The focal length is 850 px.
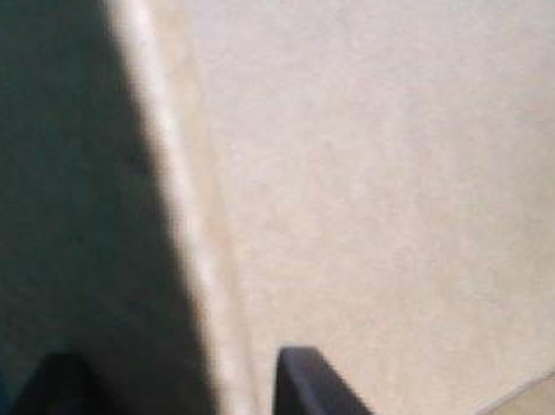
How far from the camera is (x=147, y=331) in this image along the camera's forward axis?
0.098 metres

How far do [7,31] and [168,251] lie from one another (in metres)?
0.033

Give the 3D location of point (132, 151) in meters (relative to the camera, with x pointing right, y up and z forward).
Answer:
(-0.015, 0.006, 0.085)

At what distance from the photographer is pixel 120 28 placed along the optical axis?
80 mm

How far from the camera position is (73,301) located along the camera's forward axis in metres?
0.111

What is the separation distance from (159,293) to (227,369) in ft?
0.035

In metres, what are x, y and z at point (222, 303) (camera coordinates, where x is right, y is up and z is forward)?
(-0.006, -0.010, 0.089)

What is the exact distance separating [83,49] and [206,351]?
0.112 ft

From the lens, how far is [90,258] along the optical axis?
10.2 cm

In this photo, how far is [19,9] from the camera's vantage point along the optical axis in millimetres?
91

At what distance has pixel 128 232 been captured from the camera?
92mm

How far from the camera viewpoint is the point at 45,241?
11.1 centimetres

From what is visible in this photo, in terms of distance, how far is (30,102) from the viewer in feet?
0.322

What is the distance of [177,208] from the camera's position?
8.5 centimetres

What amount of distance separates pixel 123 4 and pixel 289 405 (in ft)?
0.172

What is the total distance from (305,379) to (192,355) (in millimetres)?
19

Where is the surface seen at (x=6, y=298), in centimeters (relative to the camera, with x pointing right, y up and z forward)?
(-4.2, -1.4, 13.1)
